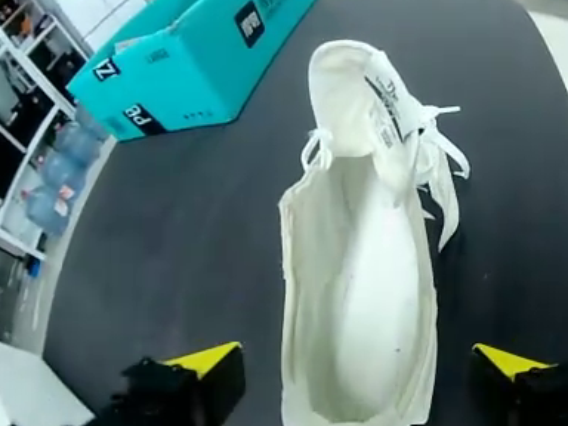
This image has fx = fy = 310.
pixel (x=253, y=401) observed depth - 22.0cm
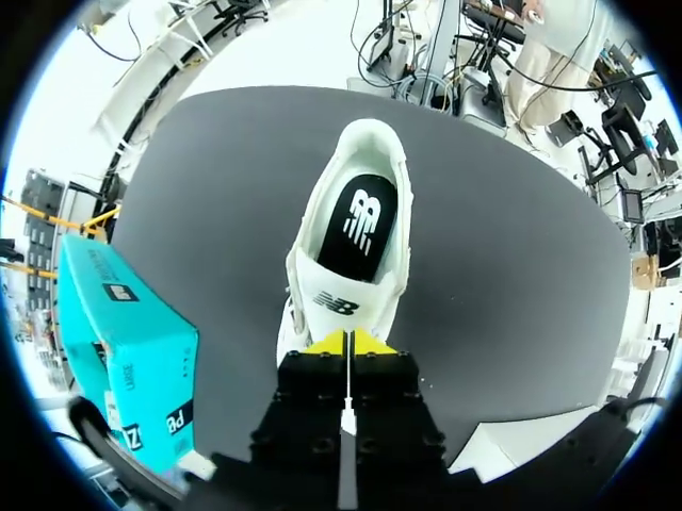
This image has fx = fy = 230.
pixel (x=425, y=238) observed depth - 24.1cm
